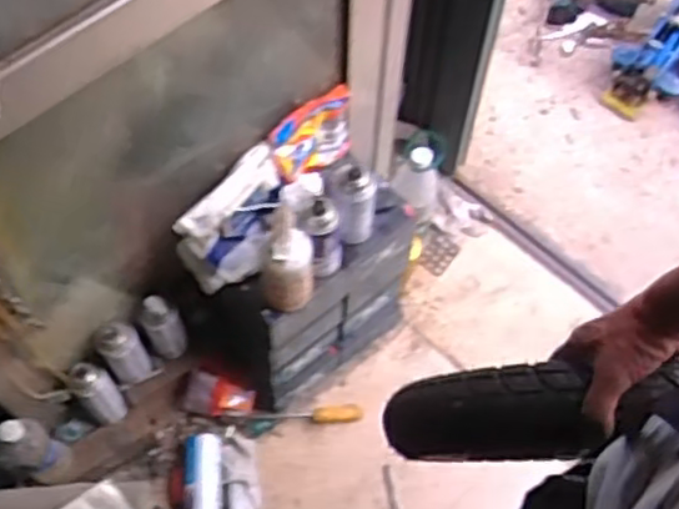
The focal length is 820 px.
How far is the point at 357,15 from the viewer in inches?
47.50

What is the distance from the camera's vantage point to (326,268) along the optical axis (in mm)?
1239

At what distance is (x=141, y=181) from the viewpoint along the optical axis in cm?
116.8

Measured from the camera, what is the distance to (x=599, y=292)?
1.753 meters

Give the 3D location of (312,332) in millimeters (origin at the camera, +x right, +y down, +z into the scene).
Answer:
(-46, 132, 1385)

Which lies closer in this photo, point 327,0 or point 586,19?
point 327,0

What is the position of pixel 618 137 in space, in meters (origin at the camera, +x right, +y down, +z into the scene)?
(0.693, -0.290, 2.087)

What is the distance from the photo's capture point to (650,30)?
2.134 m

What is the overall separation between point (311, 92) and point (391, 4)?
0.194m

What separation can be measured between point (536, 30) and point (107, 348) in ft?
4.814

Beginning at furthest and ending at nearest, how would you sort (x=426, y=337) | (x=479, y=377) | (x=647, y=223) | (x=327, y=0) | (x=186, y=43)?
(x=647, y=223) → (x=426, y=337) → (x=327, y=0) → (x=186, y=43) → (x=479, y=377)

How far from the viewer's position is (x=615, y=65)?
85.10 inches

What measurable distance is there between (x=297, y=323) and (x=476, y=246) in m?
0.618

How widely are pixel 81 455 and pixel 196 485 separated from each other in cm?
21.1

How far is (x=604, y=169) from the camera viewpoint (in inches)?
79.31

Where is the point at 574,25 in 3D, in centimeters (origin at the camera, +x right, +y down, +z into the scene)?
(61.4, -59.8, 219.6)

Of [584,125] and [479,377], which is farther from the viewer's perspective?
[584,125]

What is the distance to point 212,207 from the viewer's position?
117.3cm

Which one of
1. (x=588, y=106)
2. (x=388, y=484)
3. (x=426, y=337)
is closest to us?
(x=388, y=484)

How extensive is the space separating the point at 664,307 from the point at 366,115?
82.3 cm

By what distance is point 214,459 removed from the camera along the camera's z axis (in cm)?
147.2

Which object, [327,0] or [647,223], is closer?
[327,0]

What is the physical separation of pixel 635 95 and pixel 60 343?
1.557m
